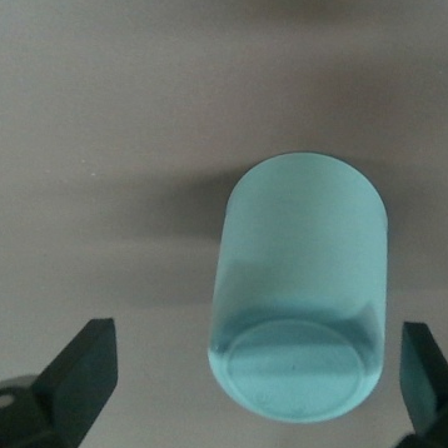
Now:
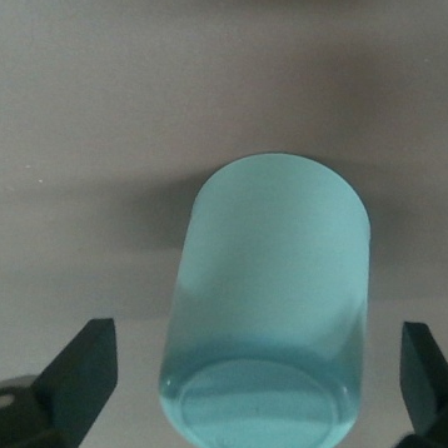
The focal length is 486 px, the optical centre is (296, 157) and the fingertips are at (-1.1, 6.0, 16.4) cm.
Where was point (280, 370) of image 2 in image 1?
[316, 330]
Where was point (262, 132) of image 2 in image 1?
[290, 134]
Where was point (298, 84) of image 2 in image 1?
[323, 92]
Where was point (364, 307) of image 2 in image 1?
[384, 289]
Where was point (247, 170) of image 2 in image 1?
[277, 168]
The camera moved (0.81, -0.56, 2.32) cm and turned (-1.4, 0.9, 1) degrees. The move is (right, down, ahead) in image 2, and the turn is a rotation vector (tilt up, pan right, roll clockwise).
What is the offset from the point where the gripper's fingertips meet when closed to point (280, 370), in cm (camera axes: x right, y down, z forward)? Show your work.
Same point in image 1: (316, 330)
Lens distortion: small
Corrected for the turn = (316, 330) rotated by (1.4, -0.9, -1) degrees = (311, 316)
Disparity in y = 316 - 370 = -54 px
Pixels from centre = 316 - 157 = 159 px
Depth = (focal length * move down - pixels from centre * move ahead) / disparity = (486 * (-0.56) - 159 * 2.32) / (-54) = (-272.16 - 368.88) / (-54) = -641.04 / (-54) = 11.9 cm
Right of the camera = (x - centre x) * depth / focal length = (280 - 296) * 11.9 / 486 = -0.4 cm
Down from the camera = (y - centre y) * depth / focal length = (370 - 157) * 11.9 / 486 = 5.2 cm
From the fingertips = (right, down, depth) - fingertips = (-0.4, 5.2, 11.9) - (-1.1, 6.0, 16.4) = (0.7, -0.8, -4.5) cm
Would closing now pinch that exact spot? maybe
